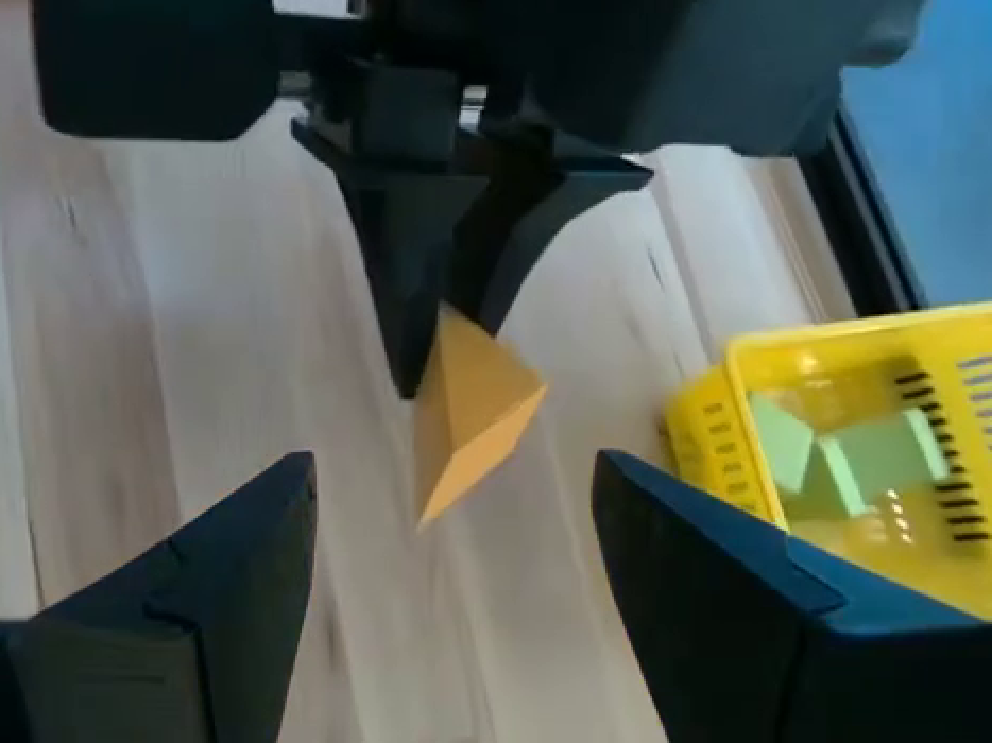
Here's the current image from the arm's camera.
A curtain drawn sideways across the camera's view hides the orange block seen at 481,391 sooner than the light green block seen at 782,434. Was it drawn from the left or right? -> left
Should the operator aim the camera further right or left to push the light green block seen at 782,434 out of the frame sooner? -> left
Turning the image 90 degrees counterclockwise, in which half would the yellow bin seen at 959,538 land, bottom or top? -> top
